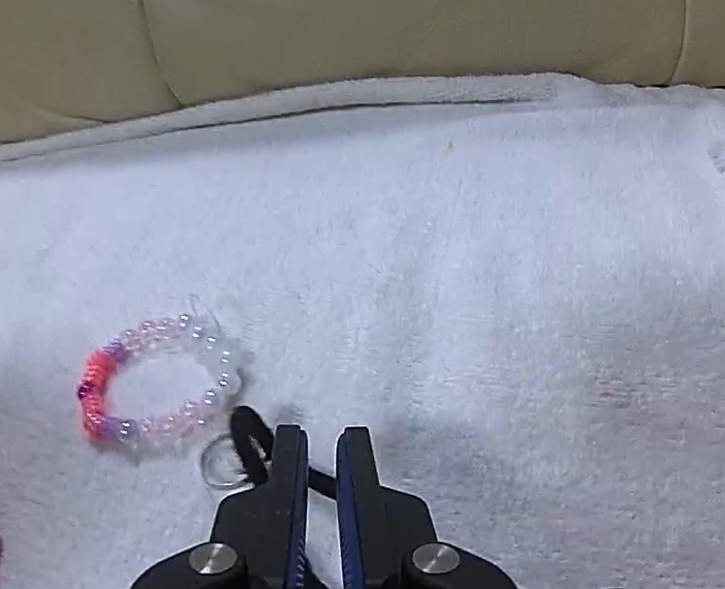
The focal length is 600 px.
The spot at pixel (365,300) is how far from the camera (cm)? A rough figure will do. 20
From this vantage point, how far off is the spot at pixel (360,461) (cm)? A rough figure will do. 11
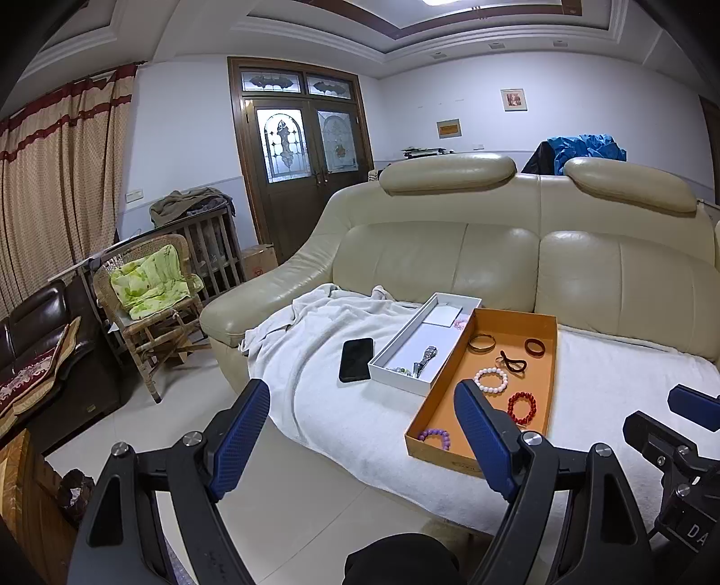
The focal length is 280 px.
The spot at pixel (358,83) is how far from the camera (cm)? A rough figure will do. 337
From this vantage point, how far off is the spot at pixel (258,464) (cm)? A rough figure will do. 80
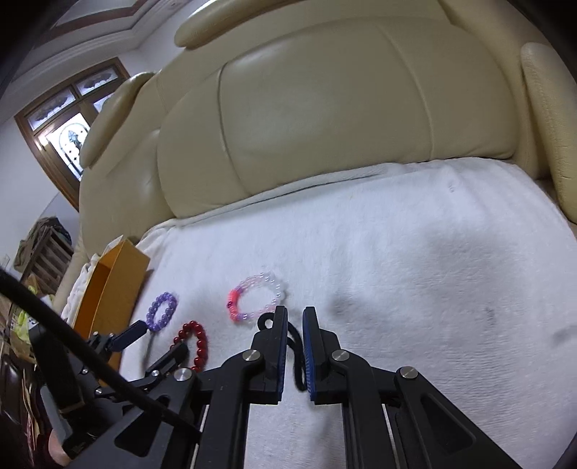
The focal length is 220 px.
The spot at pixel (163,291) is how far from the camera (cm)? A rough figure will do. 27
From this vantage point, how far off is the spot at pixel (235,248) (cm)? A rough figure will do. 26
